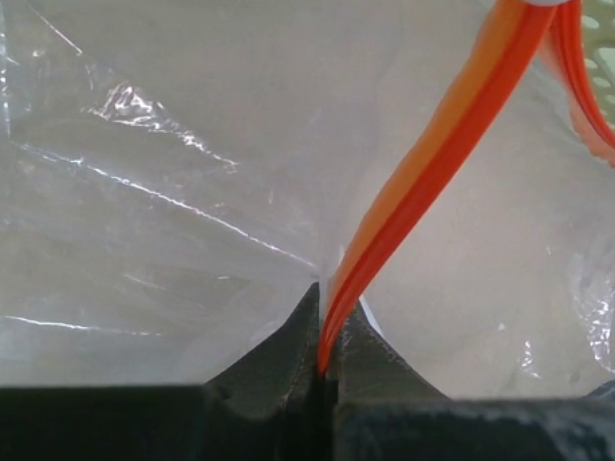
The distance between the lens and point column 554, row 326 is 13.4 in.
Of point column 295, row 247 and point column 536, row 306, the one in front from the camera's view is point column 295, row 247.
Point column 38, row 71 lies at roughly 6.7 in from the camera.
